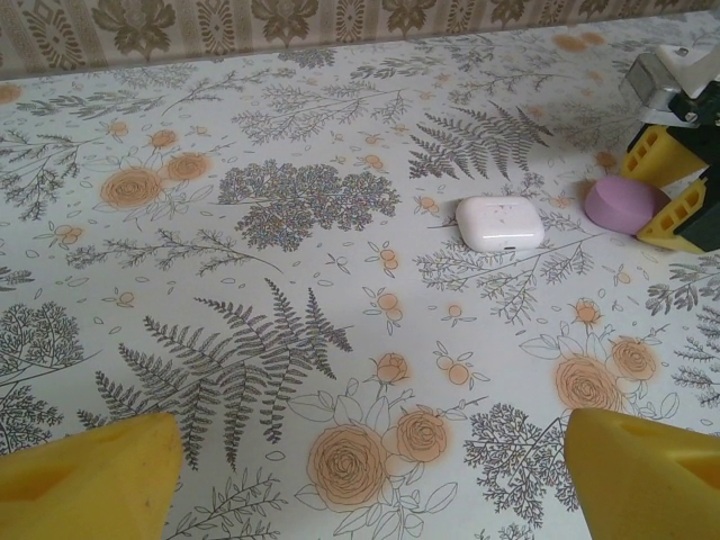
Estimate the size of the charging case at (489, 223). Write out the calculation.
Actual size ≈ 5.8 cm
Edges: (458, 223), (541, 223)
Size in pixels = 541 - 458 = 83 px
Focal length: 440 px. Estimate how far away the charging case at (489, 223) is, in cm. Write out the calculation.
Distance from the camera = focal length * actual size / size in pixels = 440 * 5.8 / 83 = 30.7 cm
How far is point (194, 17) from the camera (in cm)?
42.0
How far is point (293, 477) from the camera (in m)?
0.212
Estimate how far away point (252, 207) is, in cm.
31.1
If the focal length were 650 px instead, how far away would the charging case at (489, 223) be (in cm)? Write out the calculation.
Distance from the camera = focal length * actual size / size in pixels = 650 * 5.8 / 83 = 45.4 cm
